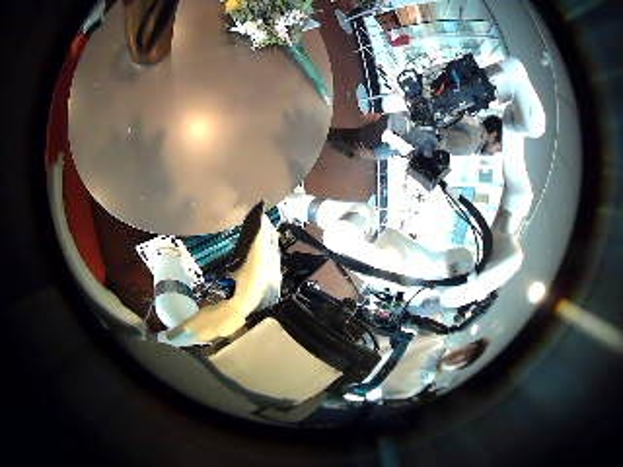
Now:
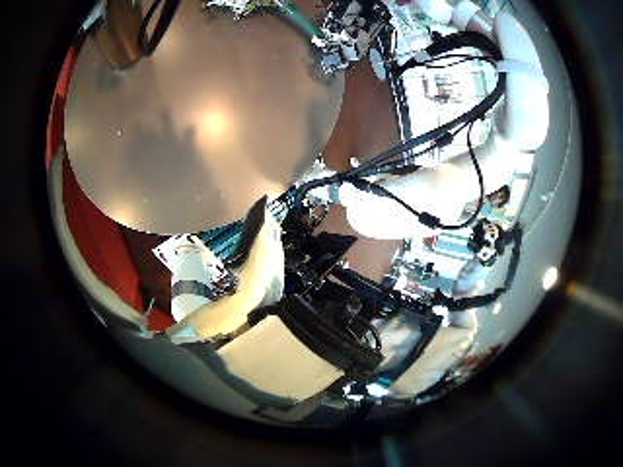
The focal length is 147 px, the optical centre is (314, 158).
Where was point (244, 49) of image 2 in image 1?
[253, 76]
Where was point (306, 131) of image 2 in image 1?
[293, 157]
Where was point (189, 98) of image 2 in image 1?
[199, 109]
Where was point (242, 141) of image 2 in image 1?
[238, 157]
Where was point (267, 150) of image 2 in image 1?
[258, 169]
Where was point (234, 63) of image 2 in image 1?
[243, 87]
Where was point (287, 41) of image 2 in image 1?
[289, 76]
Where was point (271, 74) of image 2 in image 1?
[272, 103]
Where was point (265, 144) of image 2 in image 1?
[258, 164]
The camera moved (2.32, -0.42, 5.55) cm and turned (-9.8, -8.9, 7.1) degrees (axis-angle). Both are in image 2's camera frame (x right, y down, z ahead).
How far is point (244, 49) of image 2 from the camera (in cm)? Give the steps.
In image 1: (253, 76)
Lens distortion: too large to triangulate
Depth: about 26.9 cm
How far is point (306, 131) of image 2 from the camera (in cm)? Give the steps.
In image 1: (293, 157)
Lens distortion: small
With the camera's turn undone = (293, 157) rotated by (9.8, 8.9, -7.1) degrees = (314, 133)
Shift in x = 314 - 306 = 8 px, too small to triangulate
Depth: about 39.5 cm
